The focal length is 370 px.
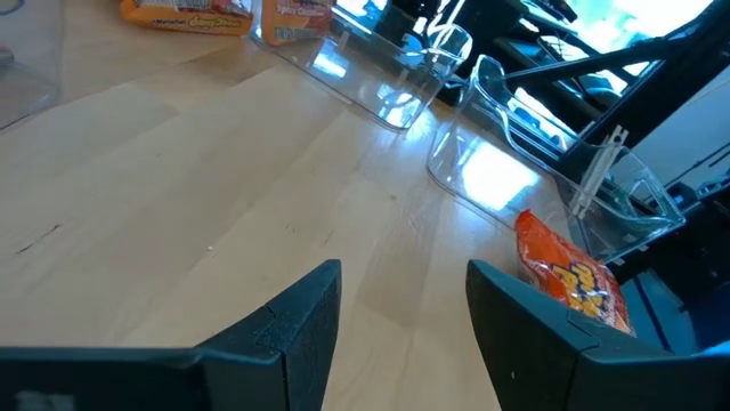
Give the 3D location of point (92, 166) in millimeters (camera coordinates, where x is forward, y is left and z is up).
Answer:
(227, 171, 27)

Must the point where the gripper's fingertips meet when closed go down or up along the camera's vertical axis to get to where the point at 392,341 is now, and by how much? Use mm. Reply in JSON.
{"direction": "down", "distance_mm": 68}

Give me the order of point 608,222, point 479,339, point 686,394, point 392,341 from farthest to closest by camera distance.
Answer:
1. point 608,222
2. point 392,341
3. point 479,339
4. point 686,394

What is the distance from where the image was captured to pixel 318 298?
0.078m

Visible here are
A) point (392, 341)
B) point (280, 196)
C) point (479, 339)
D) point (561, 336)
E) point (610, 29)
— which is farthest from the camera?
point (610, 29)

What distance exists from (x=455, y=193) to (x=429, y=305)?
0.173 metres

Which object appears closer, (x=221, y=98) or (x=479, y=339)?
(x=479, y=339)

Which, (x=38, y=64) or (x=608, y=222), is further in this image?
(x=608, y=222)

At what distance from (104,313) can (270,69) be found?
31.8cm

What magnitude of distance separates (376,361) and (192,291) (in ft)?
0.382

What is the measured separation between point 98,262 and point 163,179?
7.2 centimetres

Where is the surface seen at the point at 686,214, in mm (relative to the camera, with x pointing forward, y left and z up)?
(639, -557, -8)

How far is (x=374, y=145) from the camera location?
0.406 metres

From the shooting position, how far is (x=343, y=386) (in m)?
0.207

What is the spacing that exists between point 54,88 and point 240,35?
8.79 inches

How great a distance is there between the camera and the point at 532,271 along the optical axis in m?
0.330

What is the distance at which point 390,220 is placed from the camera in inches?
12.99

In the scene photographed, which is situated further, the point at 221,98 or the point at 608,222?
the point at 608,222

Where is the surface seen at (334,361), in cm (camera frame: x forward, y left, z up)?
(21.5, 2.0, -8.9)

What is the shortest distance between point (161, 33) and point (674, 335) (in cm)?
343.3

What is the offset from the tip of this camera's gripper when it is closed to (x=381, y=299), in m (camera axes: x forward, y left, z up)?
(0.153, 0.001, -0.045)

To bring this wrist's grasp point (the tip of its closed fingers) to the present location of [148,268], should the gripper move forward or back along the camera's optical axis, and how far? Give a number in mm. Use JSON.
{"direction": "forward", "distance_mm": 91}

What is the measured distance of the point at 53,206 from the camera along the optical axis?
0.655 feet

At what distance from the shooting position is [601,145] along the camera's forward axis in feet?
1.837

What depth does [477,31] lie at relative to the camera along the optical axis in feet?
3.118

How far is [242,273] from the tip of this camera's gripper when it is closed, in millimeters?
147

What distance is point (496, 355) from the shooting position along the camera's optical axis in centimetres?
8.5
